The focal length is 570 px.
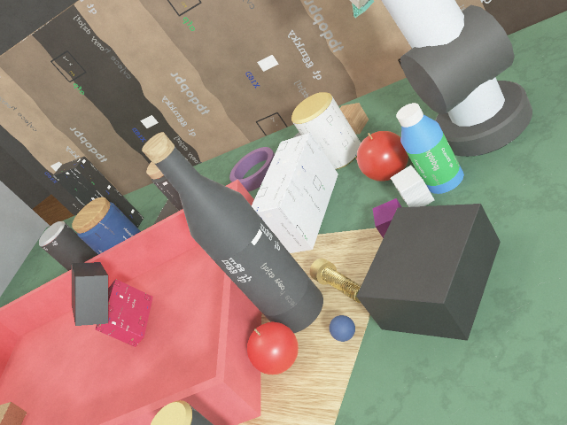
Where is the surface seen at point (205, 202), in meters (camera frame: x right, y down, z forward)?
(-0.085, -0.011, 0.623)

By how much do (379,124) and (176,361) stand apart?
507mm

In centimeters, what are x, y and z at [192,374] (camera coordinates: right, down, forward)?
(-12.4, 22.0, 77.6)

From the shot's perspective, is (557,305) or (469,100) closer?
(557,305)

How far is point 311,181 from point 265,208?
0.330 ft

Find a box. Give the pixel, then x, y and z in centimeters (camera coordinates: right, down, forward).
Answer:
[431, 270], at (15.1, 6.0, 59.4)

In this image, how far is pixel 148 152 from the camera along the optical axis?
0.591 meters

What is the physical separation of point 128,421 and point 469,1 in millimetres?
888

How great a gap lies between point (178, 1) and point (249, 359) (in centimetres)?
76.5

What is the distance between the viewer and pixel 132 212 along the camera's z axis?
3.962 feet

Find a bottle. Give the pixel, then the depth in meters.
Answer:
(429, 150), 0.726 meters

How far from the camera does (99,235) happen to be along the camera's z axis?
1.017m

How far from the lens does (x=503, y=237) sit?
66.1cm

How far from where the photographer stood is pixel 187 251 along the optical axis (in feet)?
3.340

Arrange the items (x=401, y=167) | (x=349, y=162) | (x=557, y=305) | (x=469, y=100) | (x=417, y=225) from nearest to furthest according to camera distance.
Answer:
(x=557, y=305)
(x=417, y=225)
(x=469, y=100)
(x=401, y=167)
(x=349, y=162)

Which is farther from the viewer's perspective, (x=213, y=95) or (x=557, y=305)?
(x=213, y=95)

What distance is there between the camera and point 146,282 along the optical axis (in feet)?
3.338

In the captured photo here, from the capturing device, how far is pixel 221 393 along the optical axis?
2.089 feet

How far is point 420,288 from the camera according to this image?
58.5 cm
